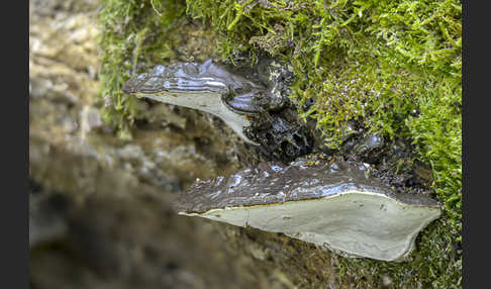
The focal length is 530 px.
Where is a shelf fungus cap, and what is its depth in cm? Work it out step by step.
Position in the image: (316, 207)
Opposite edges: (181, 195), (433, 219)
Apparent size = √((433 − 181)² + (219 − 195)²) = 253 px
Actual size ≈ 14.0 cm
Depth = focal length × actual size / apparent size = 530 × 14.0 / 253 = 29.3 cm
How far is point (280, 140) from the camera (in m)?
0.344
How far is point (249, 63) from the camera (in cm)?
34.7
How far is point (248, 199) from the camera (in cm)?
28.6
